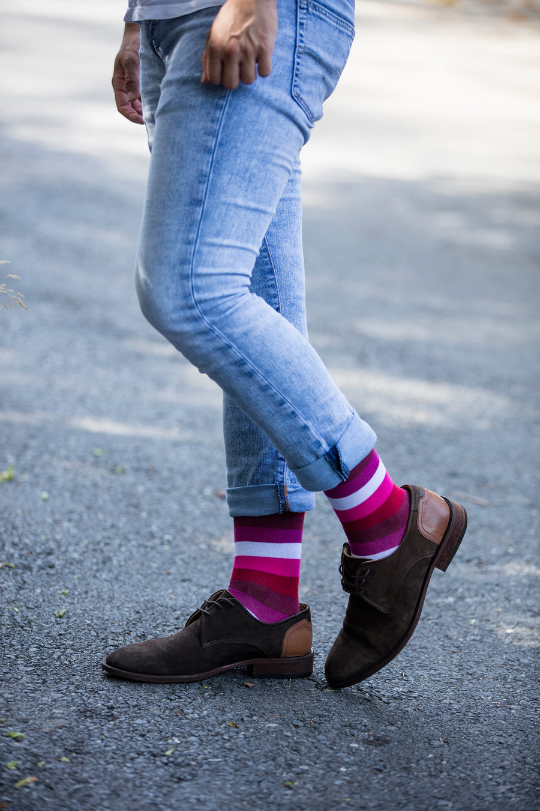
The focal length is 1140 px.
Can you estimate how long the shoe sole seen at (254, 667) is, in centimeters? -> I'd say 29 cm.
how wide the brown suede shoe seen at (219, 646) is, in centimeters? -> 11 cm wide.
Quick question, how long is the brown suede shoe seen at (219, 646), in centimeters? -> close to 29 cm
I want to know how far the shoe sole seen at (254, 667) is from the camera. (in centimeters) -> Maybe 159 cm.
What size is the rolled denim cuff seen at (268, 500) along its longest edge, in centimeters? -> My estimate is 12 cm.
